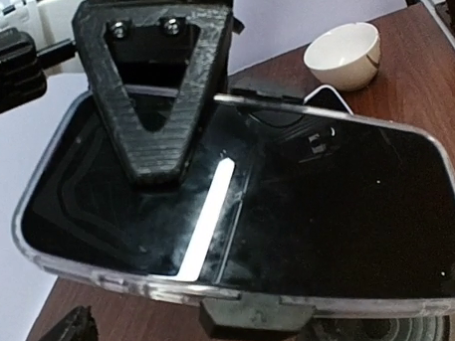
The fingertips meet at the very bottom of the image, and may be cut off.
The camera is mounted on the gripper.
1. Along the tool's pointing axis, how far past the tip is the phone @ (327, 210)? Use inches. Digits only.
0.6
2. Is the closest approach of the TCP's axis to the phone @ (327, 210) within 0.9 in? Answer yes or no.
no
